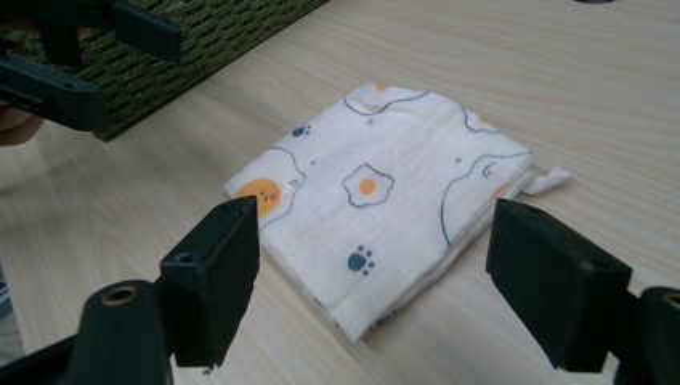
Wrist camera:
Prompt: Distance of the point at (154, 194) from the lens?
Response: 0.277 metres.

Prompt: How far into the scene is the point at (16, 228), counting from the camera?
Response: Somewhere near 0.289 metres.

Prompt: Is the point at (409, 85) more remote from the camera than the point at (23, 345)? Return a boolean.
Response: true

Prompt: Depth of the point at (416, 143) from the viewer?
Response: The depth is 0.221 metres.

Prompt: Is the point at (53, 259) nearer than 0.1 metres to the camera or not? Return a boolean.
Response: false

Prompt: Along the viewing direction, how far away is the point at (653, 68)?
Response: 0.247 metres or so.

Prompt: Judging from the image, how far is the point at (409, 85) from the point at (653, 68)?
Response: Approximately 0.171 metres.

